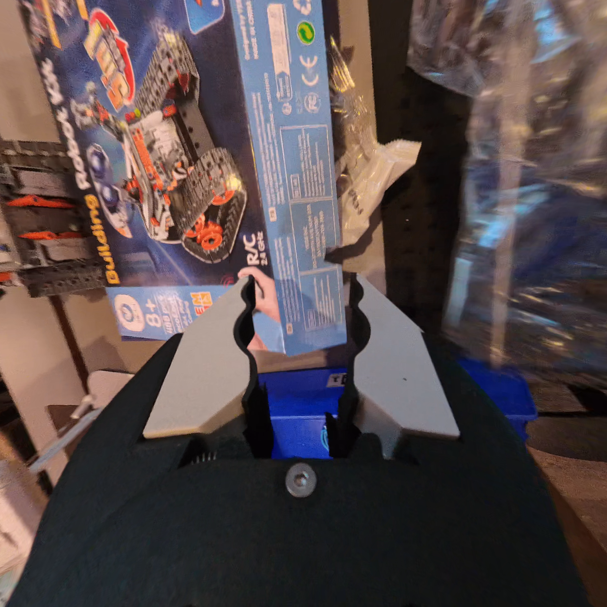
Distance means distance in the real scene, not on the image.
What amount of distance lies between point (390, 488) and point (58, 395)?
58.1 centimetres

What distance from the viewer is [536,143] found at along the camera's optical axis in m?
0.157

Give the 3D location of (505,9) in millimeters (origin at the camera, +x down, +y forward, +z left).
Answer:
(-113, 97, -77)

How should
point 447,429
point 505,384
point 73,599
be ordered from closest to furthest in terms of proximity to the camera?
point 73,599 → point 447,429 → point 505,384

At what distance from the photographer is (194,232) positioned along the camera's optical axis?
20.5 centimetres

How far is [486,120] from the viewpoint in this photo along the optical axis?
176 mm

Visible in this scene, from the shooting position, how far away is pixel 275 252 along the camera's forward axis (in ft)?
0.602

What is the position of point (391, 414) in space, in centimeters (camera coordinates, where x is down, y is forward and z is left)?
(2.8, 6.4, -2.2)

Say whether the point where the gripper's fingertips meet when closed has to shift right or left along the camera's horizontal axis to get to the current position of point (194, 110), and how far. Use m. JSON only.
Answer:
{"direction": "left", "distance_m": 0.074}

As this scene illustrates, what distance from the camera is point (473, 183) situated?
19.6cm

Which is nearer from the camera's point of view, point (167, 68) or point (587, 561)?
point (167, 68)

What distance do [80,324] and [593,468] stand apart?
190.4cm

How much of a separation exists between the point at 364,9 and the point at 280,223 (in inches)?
8.71

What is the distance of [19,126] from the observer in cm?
30.9

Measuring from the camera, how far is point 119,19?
0.578 feet

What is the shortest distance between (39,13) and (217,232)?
0.777 feet

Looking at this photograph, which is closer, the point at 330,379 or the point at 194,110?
the point at 194,110

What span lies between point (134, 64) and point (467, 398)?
280 mm

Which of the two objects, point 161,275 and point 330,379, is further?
point 330,379

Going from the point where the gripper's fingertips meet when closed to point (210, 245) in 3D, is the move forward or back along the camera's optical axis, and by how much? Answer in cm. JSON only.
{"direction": "forward", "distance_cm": 5.1}

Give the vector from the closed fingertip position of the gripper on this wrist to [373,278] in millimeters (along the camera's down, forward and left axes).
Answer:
(-13, 138, -80)

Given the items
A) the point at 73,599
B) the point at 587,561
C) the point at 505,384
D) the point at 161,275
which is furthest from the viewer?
the point at 587,561

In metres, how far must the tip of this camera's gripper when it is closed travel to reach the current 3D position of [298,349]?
0.077

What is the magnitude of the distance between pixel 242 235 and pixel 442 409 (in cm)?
16.5

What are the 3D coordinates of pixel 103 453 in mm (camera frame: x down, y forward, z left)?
(34, 57, 45)

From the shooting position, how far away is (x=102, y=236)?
10.26 inches

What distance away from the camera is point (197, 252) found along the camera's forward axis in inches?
8.28
